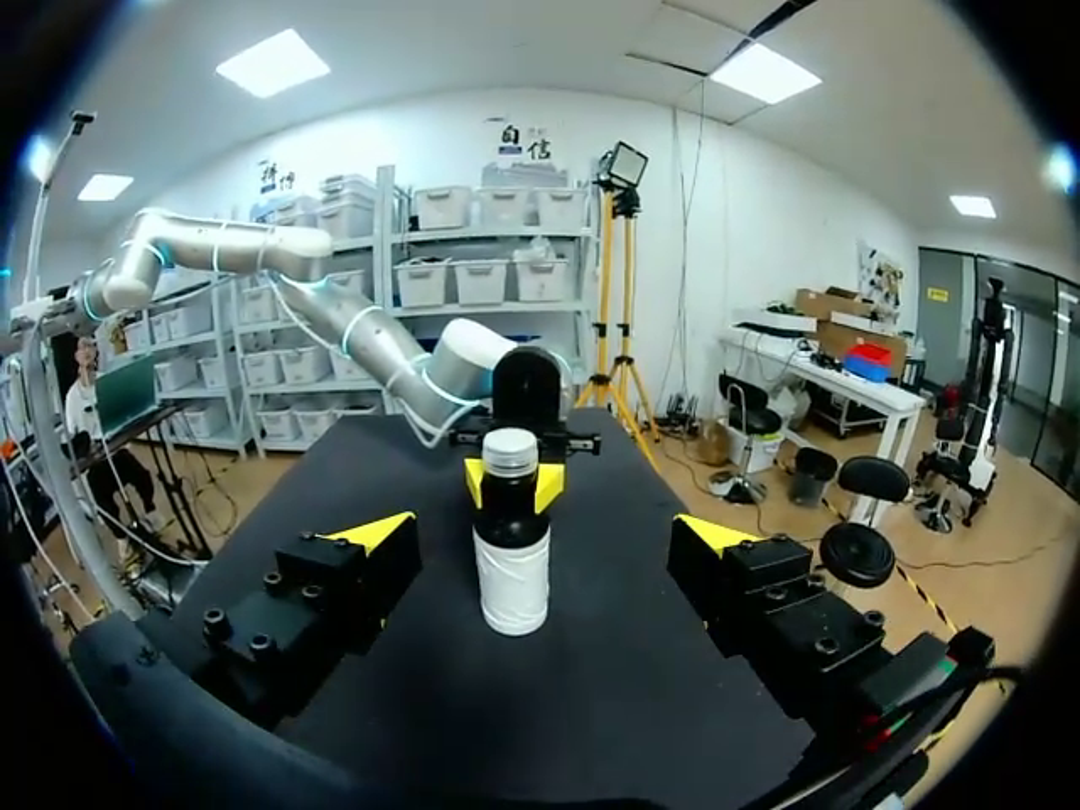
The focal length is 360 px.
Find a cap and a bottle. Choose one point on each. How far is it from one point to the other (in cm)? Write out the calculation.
Cap: pixel (512, 456), depth ≈ 23.9 cm
Bottle: pixel (512, 535), depth ≈ 24.7 cm
Difference across the image ≈ 6.1 cm
Depth difference = 24.7 - 23.9 = 0.8 cm
Total distance = √(difference across the image² + depth difference²) = √(6.1² + 0.8²) = 6.2 cm
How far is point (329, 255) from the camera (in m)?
0.520
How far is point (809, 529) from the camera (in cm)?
133.6
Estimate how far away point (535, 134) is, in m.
1.853
